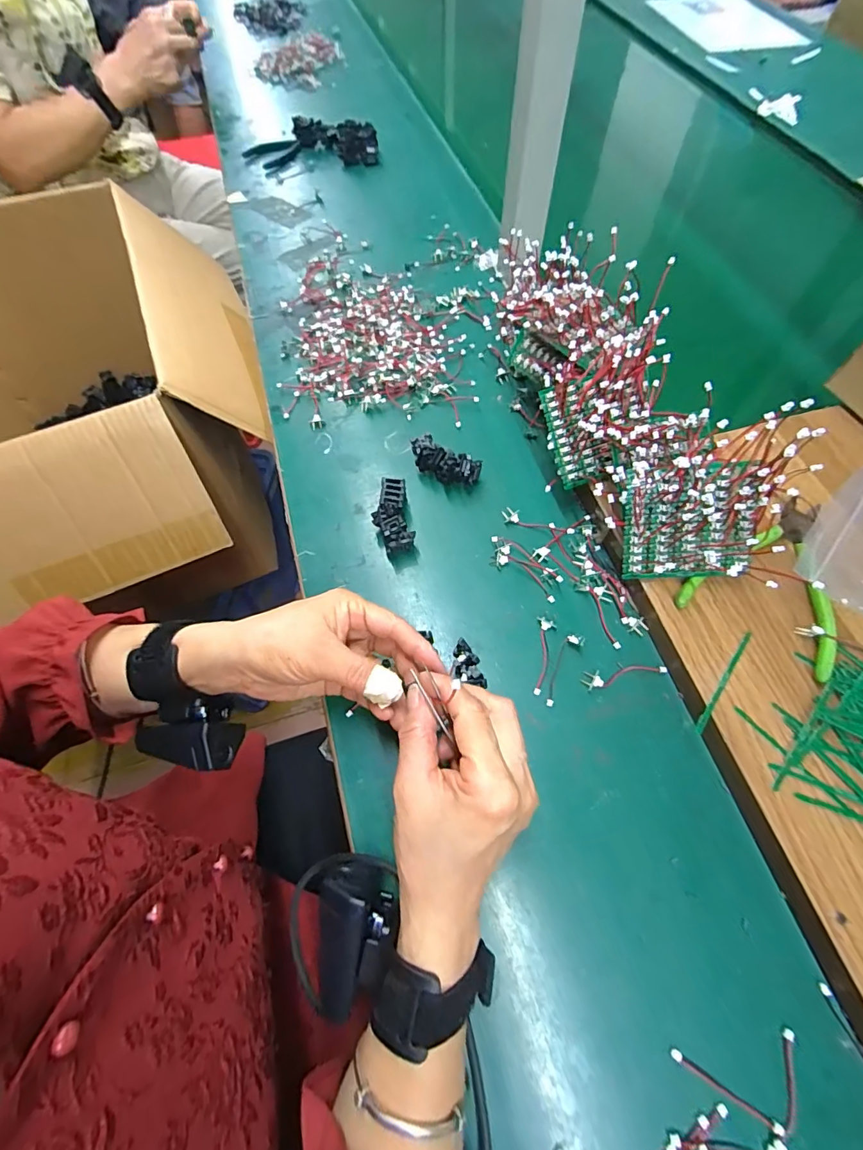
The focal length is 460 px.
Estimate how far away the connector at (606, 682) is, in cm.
34.7
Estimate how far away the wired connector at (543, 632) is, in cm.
35.6
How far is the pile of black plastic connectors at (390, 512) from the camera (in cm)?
40.2
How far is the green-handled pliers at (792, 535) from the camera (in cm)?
34.9
